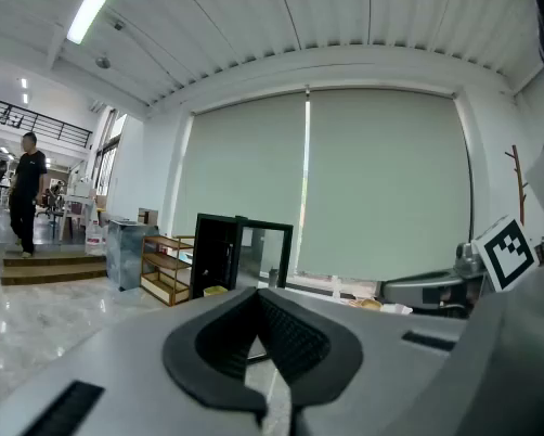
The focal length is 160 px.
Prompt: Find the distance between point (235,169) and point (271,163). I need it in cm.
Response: 45.0

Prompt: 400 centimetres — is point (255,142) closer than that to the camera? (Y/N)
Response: Y.

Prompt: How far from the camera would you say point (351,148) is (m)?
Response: 1.474

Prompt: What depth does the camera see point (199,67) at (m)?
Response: 1.569

